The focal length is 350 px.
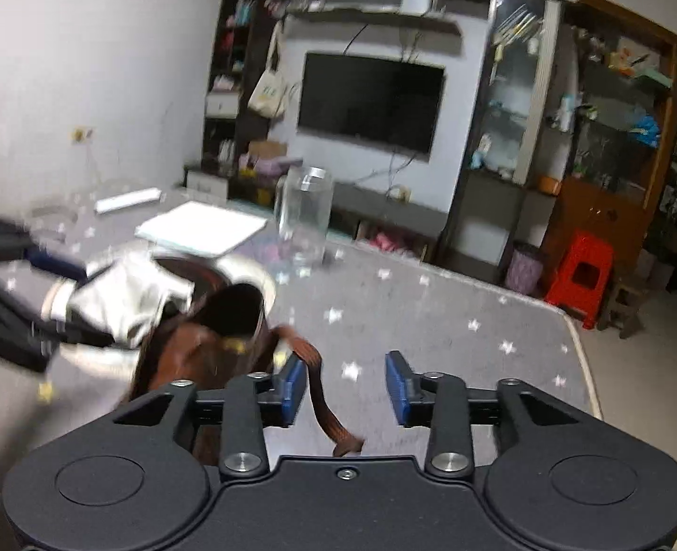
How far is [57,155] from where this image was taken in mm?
1468

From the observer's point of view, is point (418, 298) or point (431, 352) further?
point (418, 298)

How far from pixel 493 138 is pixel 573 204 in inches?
26.87

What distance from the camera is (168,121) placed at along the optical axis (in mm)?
2152

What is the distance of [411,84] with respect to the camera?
2.006 m

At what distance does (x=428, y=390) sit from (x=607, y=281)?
7.266 feet

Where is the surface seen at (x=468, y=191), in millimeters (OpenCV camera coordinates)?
(792, -510, 2016)

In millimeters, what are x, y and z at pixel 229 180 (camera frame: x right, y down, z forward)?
(-766, -661, 2331)

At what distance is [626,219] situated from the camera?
166.8 centimetres

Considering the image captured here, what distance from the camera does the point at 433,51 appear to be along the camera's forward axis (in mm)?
1868

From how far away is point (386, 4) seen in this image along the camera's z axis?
5.890 feet

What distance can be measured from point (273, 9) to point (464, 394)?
2.818 metres

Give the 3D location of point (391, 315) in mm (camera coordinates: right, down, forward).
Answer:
(62, 47, 409)

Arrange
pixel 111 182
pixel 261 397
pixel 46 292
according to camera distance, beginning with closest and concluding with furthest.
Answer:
pixel 261 397 → pixel 46 292 → pixel 111 182

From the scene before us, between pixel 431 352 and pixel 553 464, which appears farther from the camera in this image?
pixel 431 352

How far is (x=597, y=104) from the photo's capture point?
1629mm

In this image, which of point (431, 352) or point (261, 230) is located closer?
point (431, 352)

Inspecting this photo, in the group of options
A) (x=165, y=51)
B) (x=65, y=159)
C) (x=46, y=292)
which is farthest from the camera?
(x=165, y=51)

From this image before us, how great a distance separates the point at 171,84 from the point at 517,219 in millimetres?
2453

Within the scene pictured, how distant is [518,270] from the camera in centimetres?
182.1

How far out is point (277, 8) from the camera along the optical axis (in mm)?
2025

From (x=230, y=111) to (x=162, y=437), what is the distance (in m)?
2.689

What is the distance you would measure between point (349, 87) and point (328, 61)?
0.258 meters
